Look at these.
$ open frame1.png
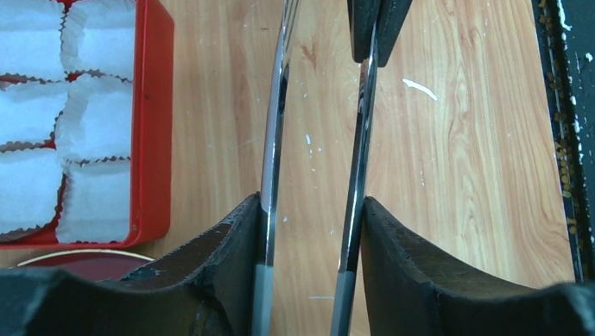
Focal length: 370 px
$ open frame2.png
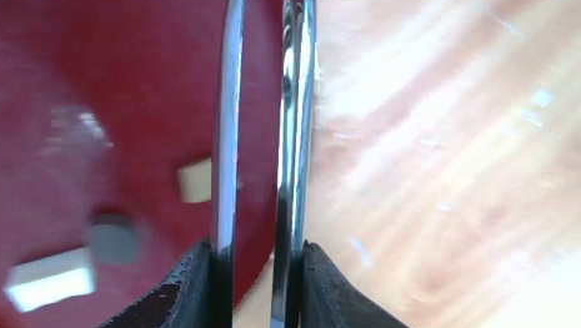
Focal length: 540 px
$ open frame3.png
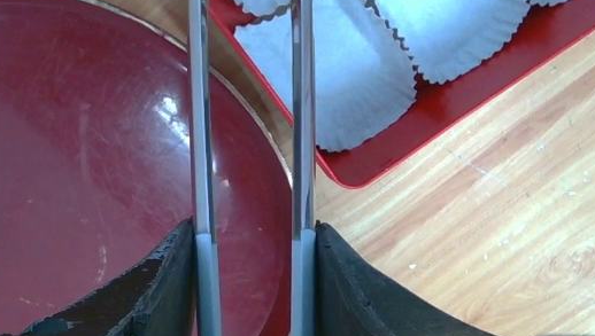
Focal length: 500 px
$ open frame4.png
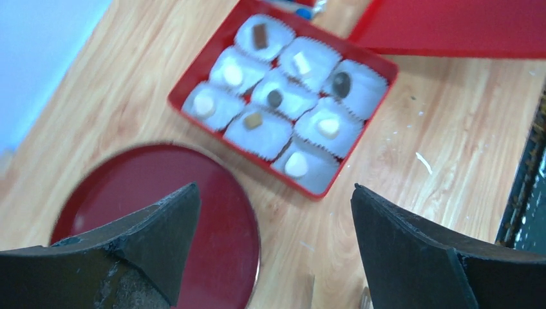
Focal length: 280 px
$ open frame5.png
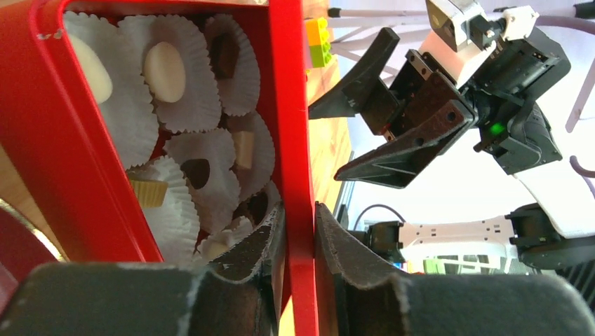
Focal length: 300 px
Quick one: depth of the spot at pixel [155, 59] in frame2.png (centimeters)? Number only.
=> 25.0
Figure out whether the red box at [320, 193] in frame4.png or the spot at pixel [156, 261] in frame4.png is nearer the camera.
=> spot at pixel [156, 261] in frame4.png
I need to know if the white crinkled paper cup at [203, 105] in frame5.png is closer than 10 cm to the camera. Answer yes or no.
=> no
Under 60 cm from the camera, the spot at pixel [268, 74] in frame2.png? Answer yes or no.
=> yes
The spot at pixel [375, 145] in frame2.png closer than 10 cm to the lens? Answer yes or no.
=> no
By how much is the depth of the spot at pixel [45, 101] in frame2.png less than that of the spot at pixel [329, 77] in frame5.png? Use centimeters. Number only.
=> 39.7
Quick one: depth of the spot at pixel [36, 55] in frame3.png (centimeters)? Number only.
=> 24.0
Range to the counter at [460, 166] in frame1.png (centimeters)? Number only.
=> 31.2
